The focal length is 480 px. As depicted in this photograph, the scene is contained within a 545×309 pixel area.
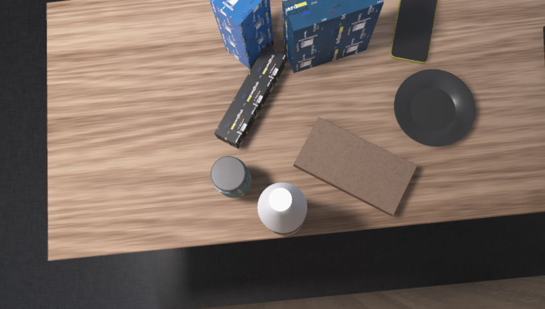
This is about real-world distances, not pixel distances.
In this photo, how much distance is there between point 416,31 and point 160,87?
1.727ft

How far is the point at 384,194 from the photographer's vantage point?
0.892 metres

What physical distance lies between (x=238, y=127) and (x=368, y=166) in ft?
0.835

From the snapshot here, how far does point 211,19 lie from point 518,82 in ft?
2.058

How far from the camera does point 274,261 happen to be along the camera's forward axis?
1.683 metres

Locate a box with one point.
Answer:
[326, 29]

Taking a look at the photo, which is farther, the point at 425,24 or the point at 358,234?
the point at 358,234

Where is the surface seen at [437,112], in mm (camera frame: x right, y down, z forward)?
(322, -82, 940)

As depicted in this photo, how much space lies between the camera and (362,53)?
97.4 centimetres

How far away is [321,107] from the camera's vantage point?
956mm

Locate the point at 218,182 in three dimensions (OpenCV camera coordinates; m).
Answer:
(-0.094, 0.049, 0.838)

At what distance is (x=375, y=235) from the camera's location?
1.686 meters

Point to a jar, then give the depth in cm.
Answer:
(231,177), 83.9 cm

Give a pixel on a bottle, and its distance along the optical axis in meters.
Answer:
(281, 205), 0.622 meters

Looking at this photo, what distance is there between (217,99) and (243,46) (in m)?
0.143

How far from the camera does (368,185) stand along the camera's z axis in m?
0.896

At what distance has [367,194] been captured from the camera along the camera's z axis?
0.893 metres

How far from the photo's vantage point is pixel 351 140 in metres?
0.914

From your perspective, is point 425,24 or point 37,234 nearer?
point 425,24

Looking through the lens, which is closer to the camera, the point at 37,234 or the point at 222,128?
the point at 222,128
